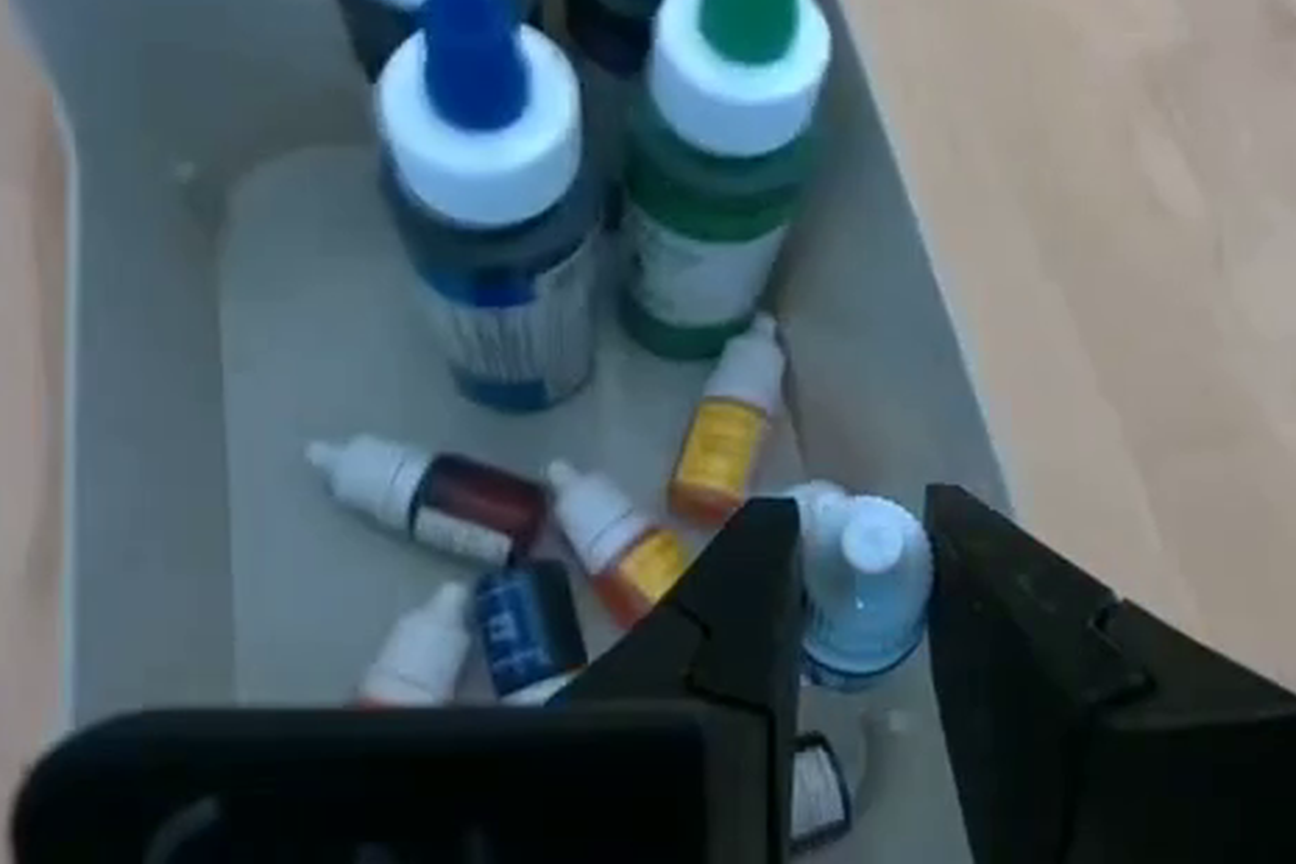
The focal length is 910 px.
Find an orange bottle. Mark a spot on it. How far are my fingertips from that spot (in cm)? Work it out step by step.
Where the fingertips would meet: pixel (859, 519), depth ≈ 10.9 cm
Orange bottle: pixel (731, 419), depth ≈ 20.1 cm
Ahead = object depth - fingertip depth = 20.1 - 10.9 = 9.2 cm
Right of the fingertips ≈ -1.9 cm
Down from the fingertips ≈ -0.7 cm
Total distance = √(ahead² + right² + down²) = √(9.2² + (-1.9)² + (-0.7)²) = 9.4 cm
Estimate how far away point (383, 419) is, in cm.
20.4
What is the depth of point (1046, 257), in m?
0.259
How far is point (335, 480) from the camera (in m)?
0.189
